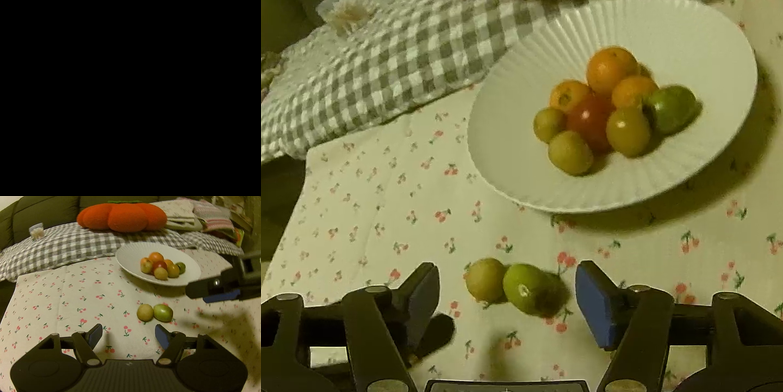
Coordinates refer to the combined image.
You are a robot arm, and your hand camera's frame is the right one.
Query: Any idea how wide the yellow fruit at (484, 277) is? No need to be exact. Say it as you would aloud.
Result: twenty-four millimetres
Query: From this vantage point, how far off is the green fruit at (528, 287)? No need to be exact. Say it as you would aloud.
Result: two hundred twenty millimetres
